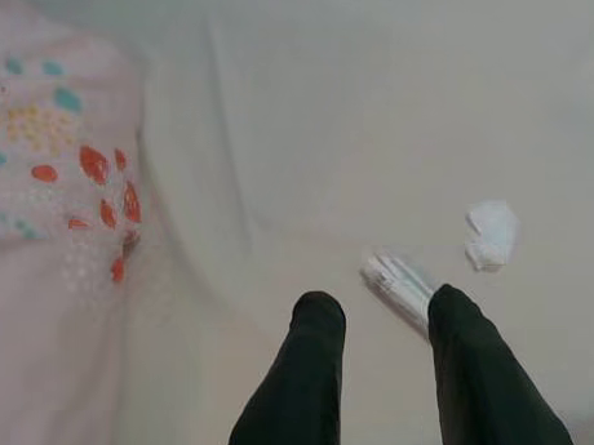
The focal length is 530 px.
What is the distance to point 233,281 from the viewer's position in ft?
1.514

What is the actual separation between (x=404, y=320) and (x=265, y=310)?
0.372 feet

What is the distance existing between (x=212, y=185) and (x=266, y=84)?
0.150m

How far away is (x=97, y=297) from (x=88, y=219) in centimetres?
6.6

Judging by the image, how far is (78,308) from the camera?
0.394 metres

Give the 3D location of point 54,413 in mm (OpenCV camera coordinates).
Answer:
(-152, 121, 346)

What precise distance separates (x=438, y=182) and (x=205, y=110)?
28.0 centimetres

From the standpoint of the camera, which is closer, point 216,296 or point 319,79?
point 216,296

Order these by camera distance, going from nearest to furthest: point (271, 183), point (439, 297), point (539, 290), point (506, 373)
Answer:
point (506, 373), point (439, 297), point (539, 290), point (271, 183)

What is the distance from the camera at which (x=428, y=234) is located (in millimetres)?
445

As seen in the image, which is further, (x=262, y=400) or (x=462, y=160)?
(x=462, y=160)

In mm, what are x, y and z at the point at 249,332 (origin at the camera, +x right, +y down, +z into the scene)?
(-37, 87, 423)

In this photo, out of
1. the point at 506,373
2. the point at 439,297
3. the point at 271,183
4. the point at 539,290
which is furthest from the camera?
the point at 271,183

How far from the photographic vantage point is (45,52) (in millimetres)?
520

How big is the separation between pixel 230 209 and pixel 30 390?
0.232 m

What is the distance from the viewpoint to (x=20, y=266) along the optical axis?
0.368m

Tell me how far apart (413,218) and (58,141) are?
30.8 centimetres

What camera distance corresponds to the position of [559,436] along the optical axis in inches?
2.46

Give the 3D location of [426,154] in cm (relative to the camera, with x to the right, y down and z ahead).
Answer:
(12.4, -6.6, 49.8)

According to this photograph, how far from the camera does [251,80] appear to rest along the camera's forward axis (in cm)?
62.1

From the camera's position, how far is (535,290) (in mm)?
400

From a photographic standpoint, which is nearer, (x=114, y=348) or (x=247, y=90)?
(x=114, y=348)

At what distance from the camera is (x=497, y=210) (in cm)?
44.5
